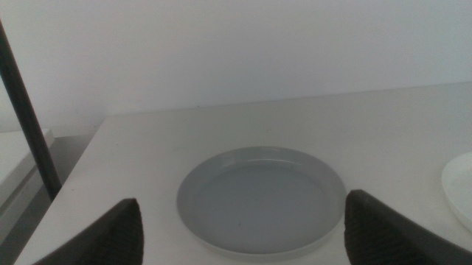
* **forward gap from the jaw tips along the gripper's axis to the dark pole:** 27.9 centimetres
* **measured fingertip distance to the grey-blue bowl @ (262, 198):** 27.3 centimetres
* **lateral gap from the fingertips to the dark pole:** left by 25.1 centimetres
